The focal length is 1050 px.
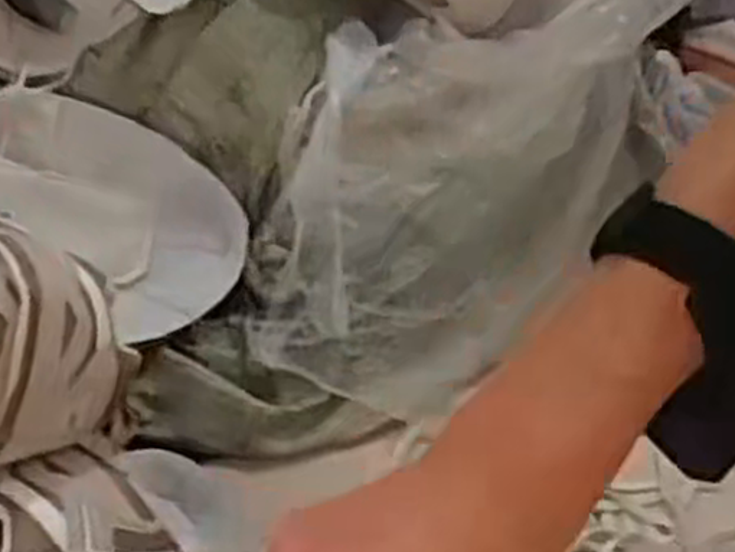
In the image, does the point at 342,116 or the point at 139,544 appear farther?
the point at 342,116

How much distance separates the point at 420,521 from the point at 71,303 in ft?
1.292

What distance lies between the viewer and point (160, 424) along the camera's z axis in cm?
80.3

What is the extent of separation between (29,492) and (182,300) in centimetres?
19.4

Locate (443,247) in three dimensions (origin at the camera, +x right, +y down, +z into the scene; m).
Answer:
(0.057, -0.023, 0.780)

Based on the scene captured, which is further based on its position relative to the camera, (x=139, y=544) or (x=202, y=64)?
(x=202, y=64)

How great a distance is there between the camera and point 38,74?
83.5cm

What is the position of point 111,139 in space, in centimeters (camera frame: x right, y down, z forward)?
(-20.1, -10.9, 82.0)

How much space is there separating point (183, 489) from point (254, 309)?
0.141 m

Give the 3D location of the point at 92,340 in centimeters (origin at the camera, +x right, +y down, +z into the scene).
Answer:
(-16.8, 3.8, 65.6)

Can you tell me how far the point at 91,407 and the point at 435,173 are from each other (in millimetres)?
299

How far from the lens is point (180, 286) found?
2.710 feet

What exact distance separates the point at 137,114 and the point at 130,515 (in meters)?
0.309

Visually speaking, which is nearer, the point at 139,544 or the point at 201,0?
the point at 139,544

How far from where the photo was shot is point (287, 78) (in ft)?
2.676

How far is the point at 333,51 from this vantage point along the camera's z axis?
783 mm

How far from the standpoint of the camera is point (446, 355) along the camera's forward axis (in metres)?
0.798

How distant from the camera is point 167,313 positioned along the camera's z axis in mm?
822

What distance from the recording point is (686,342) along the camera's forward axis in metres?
0.328

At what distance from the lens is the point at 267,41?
796mm

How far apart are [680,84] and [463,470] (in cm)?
59.7
